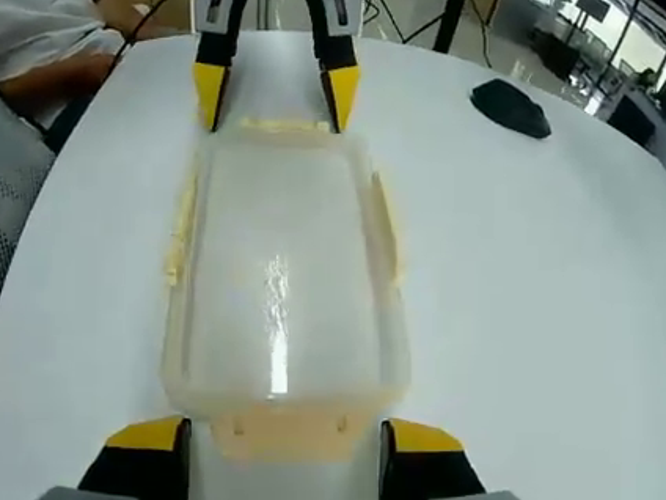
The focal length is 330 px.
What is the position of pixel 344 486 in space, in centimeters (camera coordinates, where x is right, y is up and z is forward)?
(0.9, -10.2, 11.8)

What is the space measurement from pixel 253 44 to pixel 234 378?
337mm

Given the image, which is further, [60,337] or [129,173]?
[129,173]

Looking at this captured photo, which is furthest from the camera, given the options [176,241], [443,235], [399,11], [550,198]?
[399,11]

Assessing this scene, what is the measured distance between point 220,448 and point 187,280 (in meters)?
0.084

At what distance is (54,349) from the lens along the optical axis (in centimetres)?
11.9

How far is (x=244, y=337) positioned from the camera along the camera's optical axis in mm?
146

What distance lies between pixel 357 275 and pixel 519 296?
111mm

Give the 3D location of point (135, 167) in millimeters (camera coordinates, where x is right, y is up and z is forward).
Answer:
(-131, 58, 190)

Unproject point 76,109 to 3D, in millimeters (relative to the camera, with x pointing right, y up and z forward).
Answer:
(-416, 246, 393)

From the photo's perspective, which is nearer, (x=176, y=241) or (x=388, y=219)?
(x=176, y=241)

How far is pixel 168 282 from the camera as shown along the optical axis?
0.486ft

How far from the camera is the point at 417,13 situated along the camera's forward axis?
232.6cm

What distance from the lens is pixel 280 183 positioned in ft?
0.657

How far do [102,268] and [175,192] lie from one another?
64mm

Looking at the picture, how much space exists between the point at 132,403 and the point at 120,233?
0.098 meters

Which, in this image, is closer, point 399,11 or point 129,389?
point 129,389

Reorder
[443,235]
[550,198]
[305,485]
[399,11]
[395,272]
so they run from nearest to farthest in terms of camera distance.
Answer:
[305,485] < [395,272] < [443,235] < [550,198] < [399,11]

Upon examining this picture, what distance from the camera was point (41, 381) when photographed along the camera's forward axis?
4.26 inches

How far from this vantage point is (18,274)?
0.132 metres

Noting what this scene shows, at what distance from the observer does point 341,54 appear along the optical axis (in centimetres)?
19.3

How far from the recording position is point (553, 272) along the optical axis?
20.7cm

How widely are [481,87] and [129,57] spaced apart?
393 mm
